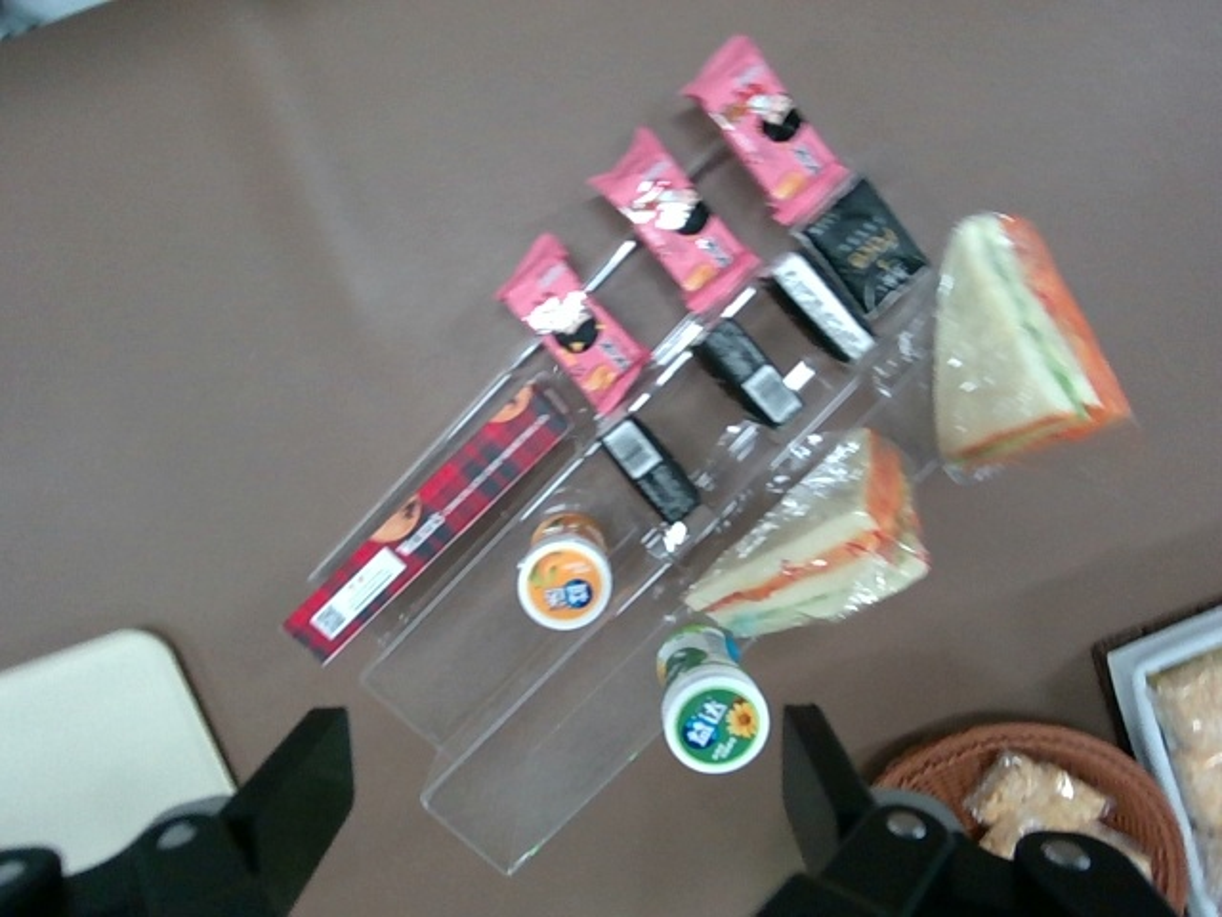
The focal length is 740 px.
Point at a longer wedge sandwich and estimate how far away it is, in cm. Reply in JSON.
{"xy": [821, 539], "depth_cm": 36.6}
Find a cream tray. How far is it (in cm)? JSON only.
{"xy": [86, 744], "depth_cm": 61.8}
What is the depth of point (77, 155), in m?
0.56
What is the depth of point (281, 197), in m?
0.56
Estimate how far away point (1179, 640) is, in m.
0.59
